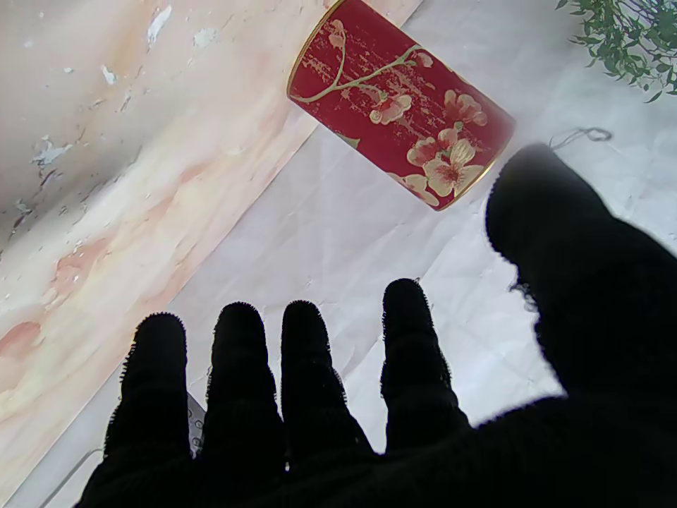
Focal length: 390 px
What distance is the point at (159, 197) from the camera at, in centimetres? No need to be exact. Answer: ~25 centimetres
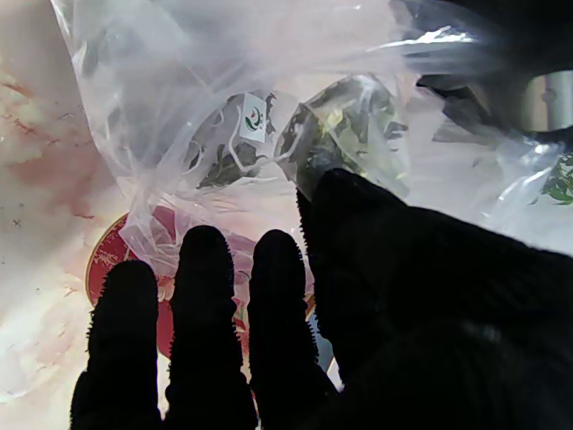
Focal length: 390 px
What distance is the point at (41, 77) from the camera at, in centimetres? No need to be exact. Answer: ~23 centimetres
